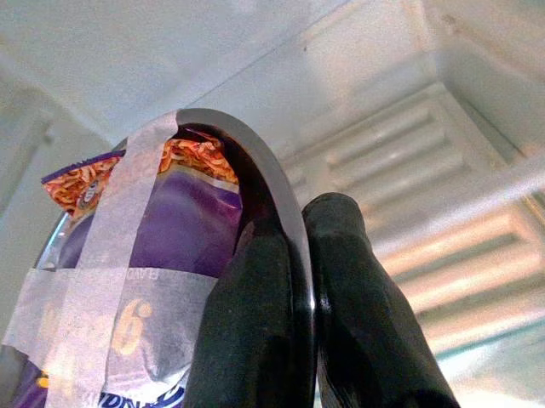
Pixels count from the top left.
**Question:** Note to self: check how much farther the surface at (318, 161) is from the camera than the surface at (129, 378). I need it in inches.
**Answer:** Approx. 10.8 in.

**Question:** Which is the far one, the surface at (435, 189) or the surface at (283, 187)?
**Answer:** The surface at (435, 189).

**Question:** From the camera's point of view, which is nearer: the surface at (25, 373) or the surface at (305, 148)?
**Answer:** The surface at (25, 373).

**Question:** Judging from the image, how far is the surface at (318, 161) from the surface at (435, 189), in inches?
**Answer:** Approx. 4.7 in.

**Question:** Range to the surface at (83, 35), in inches?
**Answer:** Approx. 11.4 in.

**Question:** Could you tell me how far apart the surface at (83, 35) and the surface at (305, 148) really are, in inches?
**Answer:** Approx. 9.1 in.

